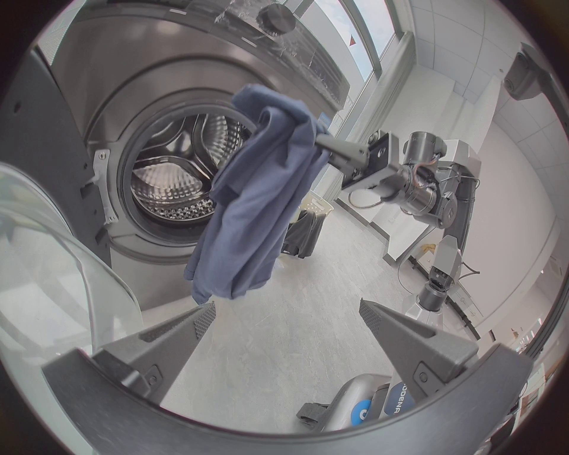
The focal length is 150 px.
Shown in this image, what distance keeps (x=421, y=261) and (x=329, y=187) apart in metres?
1.862

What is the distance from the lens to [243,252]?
181mm

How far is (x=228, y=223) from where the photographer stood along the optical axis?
159 millimetres

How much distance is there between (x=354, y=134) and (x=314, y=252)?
1531mm

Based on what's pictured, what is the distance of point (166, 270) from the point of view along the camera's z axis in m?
0.337

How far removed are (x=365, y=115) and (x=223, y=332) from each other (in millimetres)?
2299

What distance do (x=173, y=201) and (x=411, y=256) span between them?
2.928 metres

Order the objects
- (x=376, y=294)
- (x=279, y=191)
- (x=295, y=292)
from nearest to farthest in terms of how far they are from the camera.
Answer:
(x=279, y=191) < (x=295, y=292) < (x=376, y=294)

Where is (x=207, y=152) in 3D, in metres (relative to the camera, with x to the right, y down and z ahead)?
(-0.281, -0.272, 0.495)

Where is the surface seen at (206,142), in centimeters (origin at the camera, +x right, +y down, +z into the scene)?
(-27.4, -29.8, 46.2)

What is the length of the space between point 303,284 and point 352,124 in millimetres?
1942

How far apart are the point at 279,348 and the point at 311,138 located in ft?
2.194

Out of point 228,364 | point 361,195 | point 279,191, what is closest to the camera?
point 279,191

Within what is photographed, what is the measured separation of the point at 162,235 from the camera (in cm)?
28.2

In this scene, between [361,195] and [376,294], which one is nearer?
[376,294]

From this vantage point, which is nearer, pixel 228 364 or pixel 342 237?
pixel 228 364

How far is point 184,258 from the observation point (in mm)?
367

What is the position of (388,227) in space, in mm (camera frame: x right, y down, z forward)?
(1706, 4, 2219)

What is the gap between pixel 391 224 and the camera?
7.126 feet

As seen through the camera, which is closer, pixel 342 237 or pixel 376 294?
pixel 376 294

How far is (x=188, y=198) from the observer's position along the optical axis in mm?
545

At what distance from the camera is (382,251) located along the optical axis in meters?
1.826

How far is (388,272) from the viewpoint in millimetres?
1426
